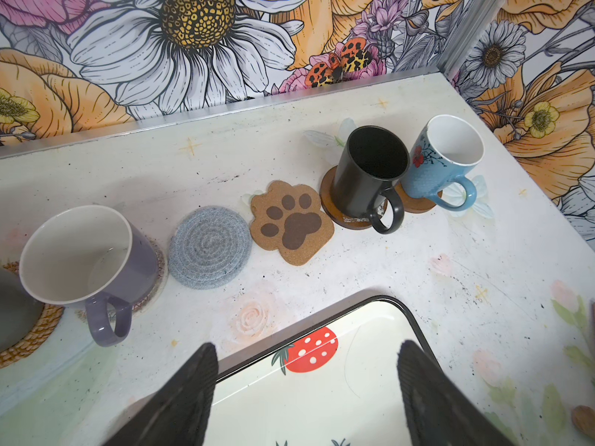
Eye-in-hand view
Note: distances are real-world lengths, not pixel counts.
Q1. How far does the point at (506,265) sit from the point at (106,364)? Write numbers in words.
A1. fifty-five centimetres

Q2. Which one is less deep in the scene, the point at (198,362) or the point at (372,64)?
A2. the point at (198,362)

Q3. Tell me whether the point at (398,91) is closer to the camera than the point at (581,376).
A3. no

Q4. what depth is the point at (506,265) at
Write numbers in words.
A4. thirty-eight centimetres

